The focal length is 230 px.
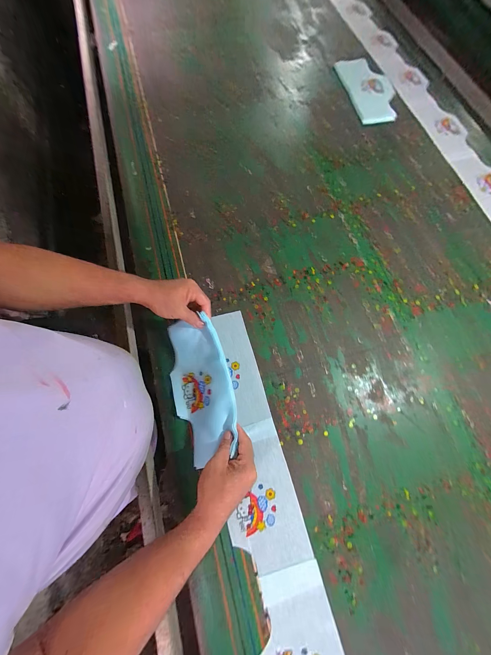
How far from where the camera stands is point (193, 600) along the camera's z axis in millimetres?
409

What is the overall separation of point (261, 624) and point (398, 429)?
0.423 meters

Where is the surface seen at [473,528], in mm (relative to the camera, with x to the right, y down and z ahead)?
(431, 379, 442)

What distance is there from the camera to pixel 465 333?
554mm

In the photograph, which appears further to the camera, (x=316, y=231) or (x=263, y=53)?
(x=263, y=53)

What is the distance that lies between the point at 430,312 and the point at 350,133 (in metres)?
0.602

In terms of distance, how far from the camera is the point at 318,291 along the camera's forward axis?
585 mm

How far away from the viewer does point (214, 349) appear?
47.1 centimetres

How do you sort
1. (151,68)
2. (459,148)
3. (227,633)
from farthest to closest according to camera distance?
(151,68)
(459,148)
(227,633)

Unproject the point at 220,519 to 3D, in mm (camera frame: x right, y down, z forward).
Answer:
(-36, 281, 342)

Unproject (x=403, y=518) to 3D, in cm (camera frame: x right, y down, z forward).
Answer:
(30.1, 36.2, 44.5)

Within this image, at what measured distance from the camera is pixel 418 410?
504 mm

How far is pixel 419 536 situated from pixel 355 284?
0.525 meters

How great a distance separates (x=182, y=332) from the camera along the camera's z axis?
0.503 metres

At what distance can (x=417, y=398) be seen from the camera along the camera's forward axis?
0.511 m

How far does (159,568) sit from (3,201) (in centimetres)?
129.5

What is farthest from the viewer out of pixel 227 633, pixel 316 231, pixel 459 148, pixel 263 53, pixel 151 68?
pixel 151 68

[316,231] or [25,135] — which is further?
[25,135]

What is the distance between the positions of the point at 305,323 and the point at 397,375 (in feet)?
0.764

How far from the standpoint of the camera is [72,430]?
0.894 feet

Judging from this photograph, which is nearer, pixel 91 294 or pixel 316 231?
pixel 91 294

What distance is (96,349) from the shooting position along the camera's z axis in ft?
1.193

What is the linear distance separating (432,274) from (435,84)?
70.7 centimetres
